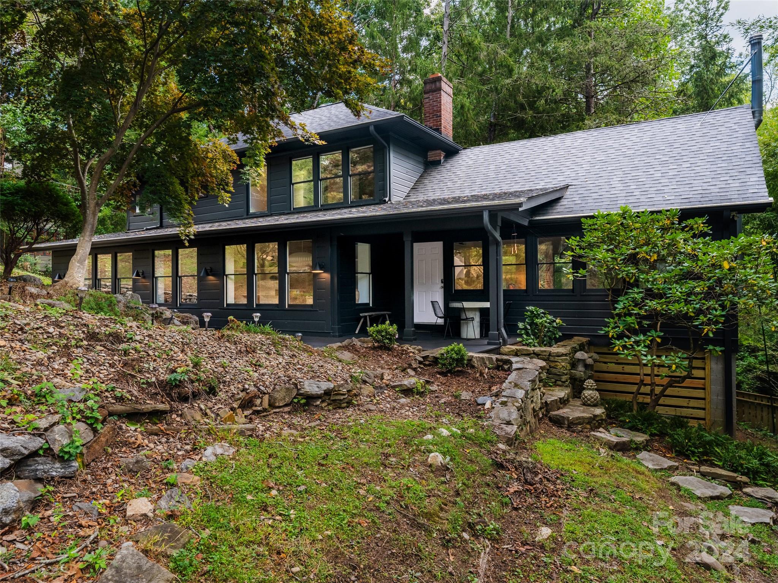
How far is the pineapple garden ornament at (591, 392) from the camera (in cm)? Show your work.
Opposite edges: (590, 378), (590, 406)
True size: about 37.5 cm
Size in the image = 406 - 378 = 28 px
Focal length: about 460 px
Distance from the camera = focal length * true size / size in the image = 460 * 37.5 / 28 = 616.1 cm
